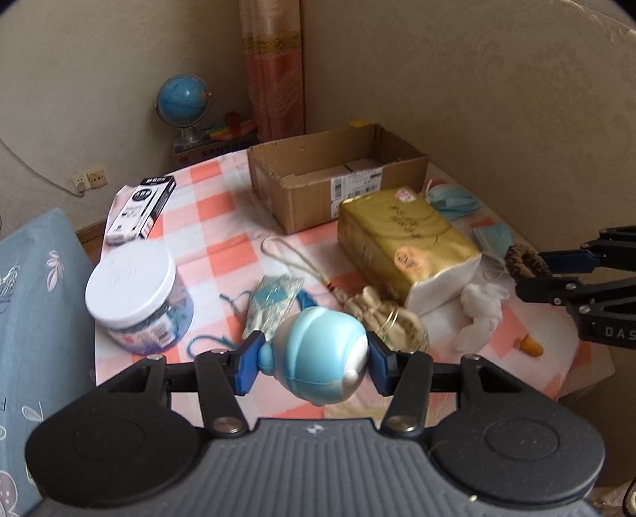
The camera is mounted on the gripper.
(1) the black-and-white carton located at [143, 207] vs the blue-green embroidered sachet located at [270, 302], which is further away
Solution: black-and-white carton
(2) is the open cardboard box located at [334, 179] more distant from the lens than the white lid located at [134, 294]
Yes or no?
Solution: Yes
(3) Give me the direct distance from the spot at pixel [521, 352] to the pink-and-white checked cloth located at [223, 207]. In centimeters, please. Just the number.
Solution: 43.3
(4) Distance of the pale blue ball-shaped toy located at [321, 354] from the lens? In centimeters, please. Just the number.
Solution: 11.5
(5) Quick one: the cream drawstring pouch located at [381, 318] nearer the lens than the pink-and-white checked cloth located at [223, 207]? Yes or no?
Solution: Yes
